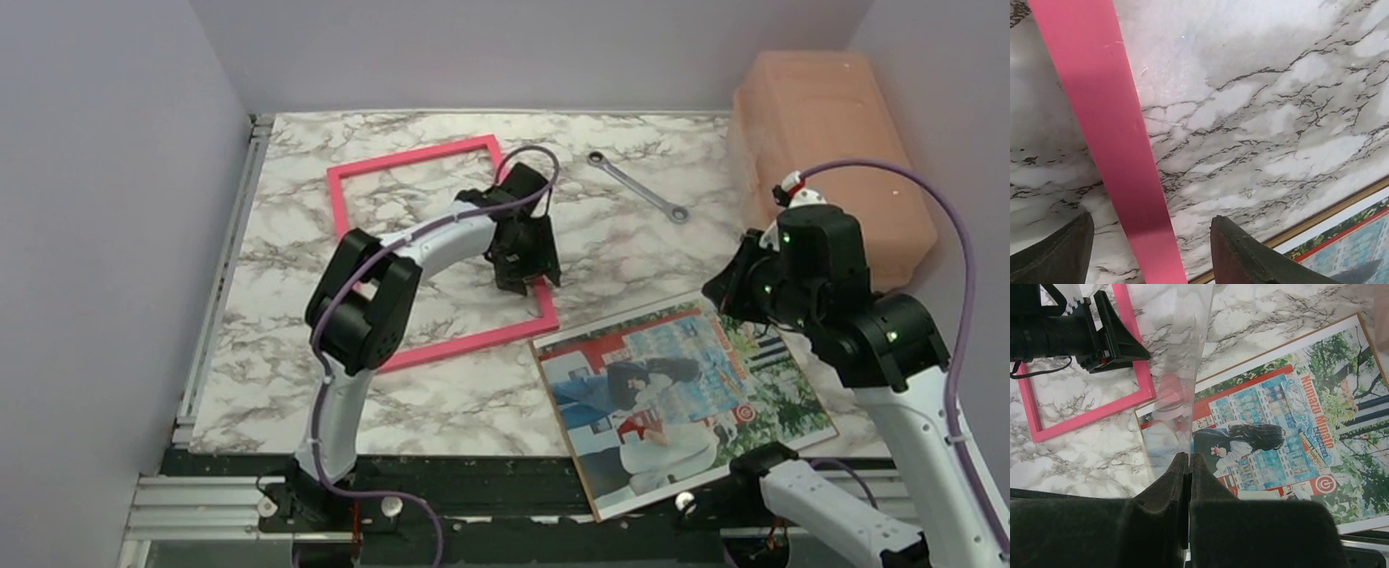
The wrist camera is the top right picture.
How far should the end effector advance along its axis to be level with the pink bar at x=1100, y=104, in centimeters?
0.6 centimeters

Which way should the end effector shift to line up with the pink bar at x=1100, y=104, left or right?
left

